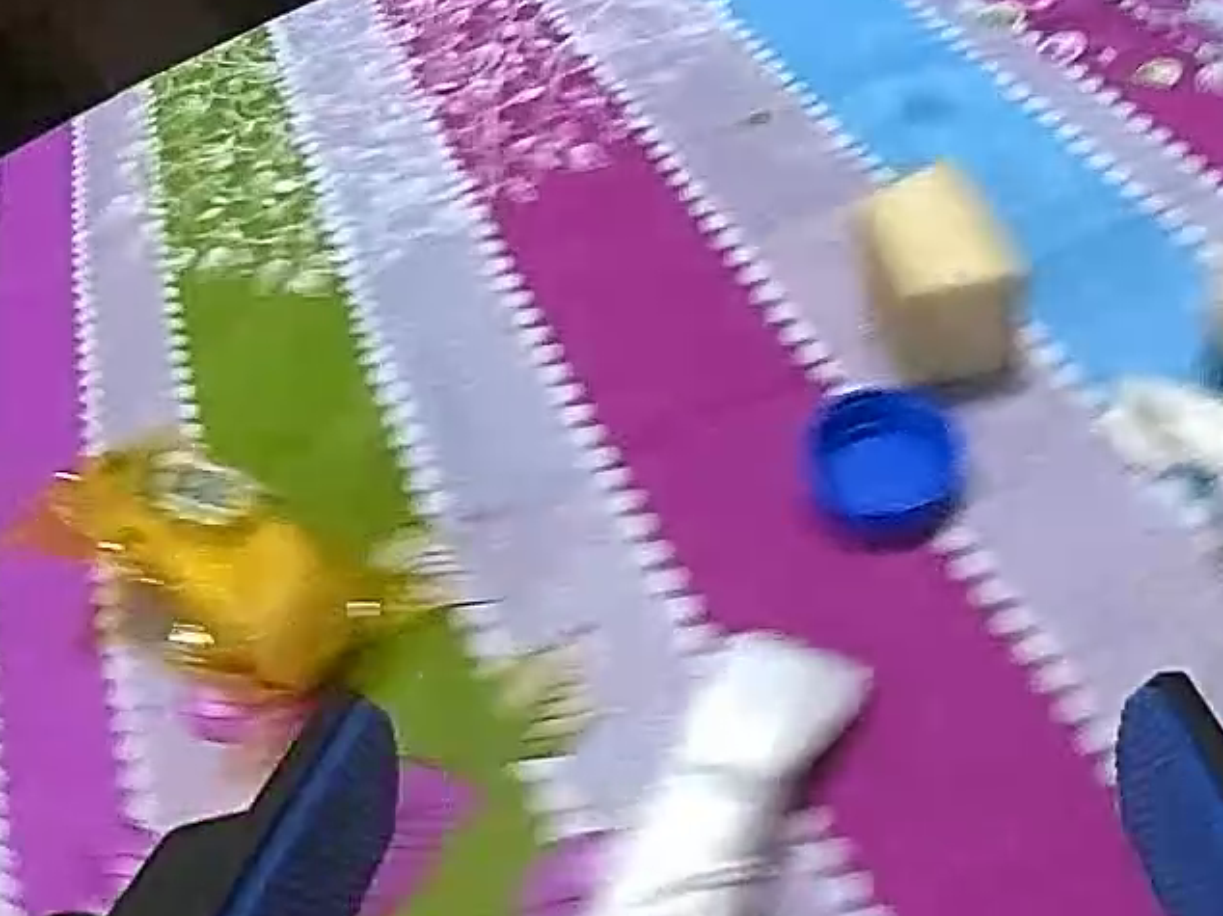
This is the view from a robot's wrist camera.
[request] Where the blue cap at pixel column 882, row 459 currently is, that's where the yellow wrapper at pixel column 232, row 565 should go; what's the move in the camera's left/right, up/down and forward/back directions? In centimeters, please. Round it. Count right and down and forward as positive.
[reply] (+15, -2, +3)
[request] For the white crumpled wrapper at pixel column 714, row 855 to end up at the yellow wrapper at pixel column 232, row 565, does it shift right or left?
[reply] left
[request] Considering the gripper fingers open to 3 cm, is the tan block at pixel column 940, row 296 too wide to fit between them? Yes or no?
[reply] Yes
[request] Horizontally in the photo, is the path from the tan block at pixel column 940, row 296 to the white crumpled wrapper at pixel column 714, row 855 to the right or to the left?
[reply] left
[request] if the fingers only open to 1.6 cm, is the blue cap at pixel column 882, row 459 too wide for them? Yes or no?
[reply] Yes
